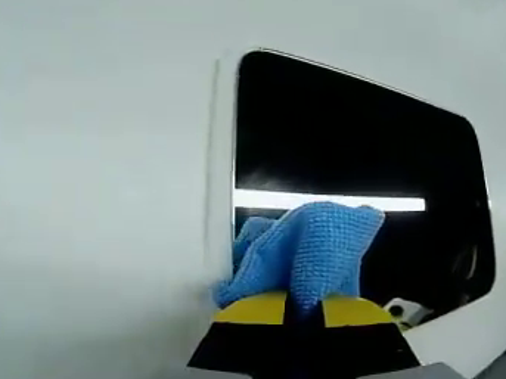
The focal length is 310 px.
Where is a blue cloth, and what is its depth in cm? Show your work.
Position in the image: (306, 252)
Edge pixels: (293, 302), (304, 205)
Apparent size = sqrt((304 - 293)^2 + (302 - 205)^2) = 98 px
Physical size ≈ 3.8 cm
Distance = focal length * physical size / apparent size = 310 * 3.8 / 98 = 12.0 cm
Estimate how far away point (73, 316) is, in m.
0.092
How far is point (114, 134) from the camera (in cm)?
12.0
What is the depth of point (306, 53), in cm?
18.5
